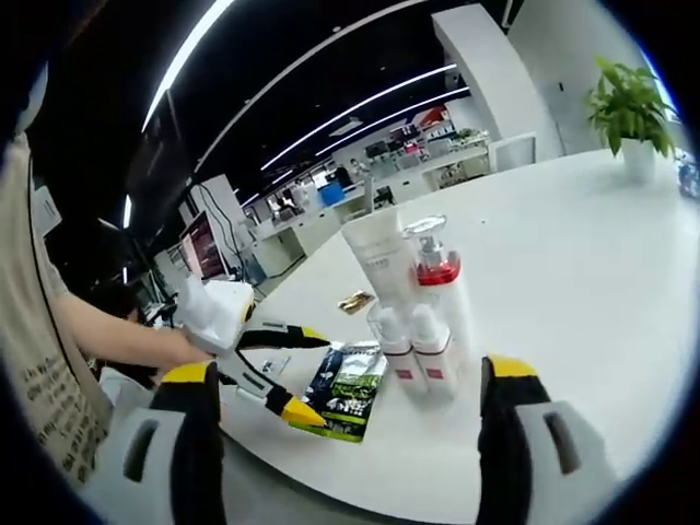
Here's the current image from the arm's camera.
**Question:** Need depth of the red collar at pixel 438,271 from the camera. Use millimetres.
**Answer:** 181 mm

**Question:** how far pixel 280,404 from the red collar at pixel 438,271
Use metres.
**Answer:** 0.195 m

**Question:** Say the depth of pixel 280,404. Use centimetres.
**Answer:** 19.0 cm

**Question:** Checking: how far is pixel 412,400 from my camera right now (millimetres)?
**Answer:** 210 mm

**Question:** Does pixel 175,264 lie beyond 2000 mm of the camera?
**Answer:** yes

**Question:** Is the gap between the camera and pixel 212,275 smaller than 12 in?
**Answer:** no

